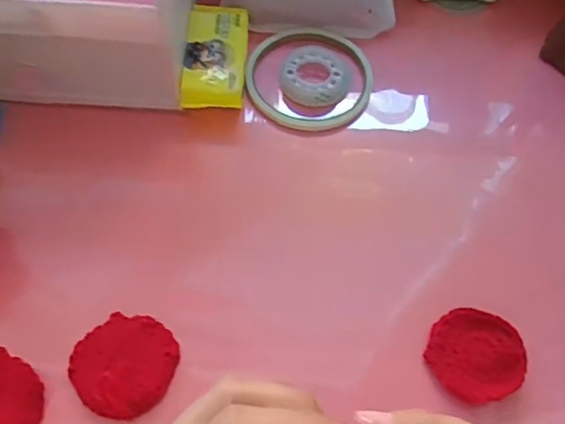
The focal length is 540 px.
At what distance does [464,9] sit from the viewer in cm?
43.7

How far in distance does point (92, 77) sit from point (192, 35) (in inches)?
2.95

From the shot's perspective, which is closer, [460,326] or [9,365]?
[9,365]

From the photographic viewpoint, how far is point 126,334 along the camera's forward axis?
0.939 ft

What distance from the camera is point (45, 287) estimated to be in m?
0.753

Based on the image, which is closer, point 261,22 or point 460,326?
point 460,326

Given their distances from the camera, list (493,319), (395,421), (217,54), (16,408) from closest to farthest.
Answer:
(395,421), (16,408), (493,319), (217,54)

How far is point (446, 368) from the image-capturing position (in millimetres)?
289

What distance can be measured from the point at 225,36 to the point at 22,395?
0.832ft

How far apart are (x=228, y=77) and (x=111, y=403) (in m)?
0.208

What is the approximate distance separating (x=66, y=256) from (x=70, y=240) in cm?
2.5

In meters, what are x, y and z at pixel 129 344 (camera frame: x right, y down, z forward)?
(-0.079, 0.068, 0.282)

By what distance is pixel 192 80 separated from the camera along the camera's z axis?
35.3cm

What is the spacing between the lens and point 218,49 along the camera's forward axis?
370 mm

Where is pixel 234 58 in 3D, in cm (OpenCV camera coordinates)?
(-3.2, -10.3, 36.5)

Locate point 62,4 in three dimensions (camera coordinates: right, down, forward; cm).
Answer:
(-12.0, -11.3, 29.8)

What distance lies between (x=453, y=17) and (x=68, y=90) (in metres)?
0.308

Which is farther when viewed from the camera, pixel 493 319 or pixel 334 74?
pixel 334 74

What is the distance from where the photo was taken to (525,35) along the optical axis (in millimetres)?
443

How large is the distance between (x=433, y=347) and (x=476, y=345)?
2.4 cm

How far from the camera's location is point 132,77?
0.368m

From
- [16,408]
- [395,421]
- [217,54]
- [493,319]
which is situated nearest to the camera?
[395,421]

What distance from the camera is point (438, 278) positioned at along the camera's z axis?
2.961 ft
